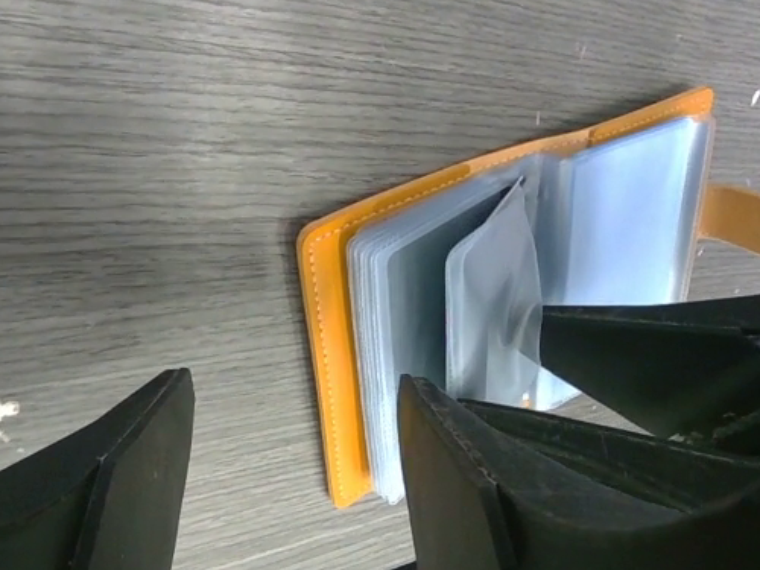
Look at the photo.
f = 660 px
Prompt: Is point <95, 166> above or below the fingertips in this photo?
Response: above

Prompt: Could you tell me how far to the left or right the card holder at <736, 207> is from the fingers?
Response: right 15.6 centimetres

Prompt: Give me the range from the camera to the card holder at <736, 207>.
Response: 23.0 centimetres

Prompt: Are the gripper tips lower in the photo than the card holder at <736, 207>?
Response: yes

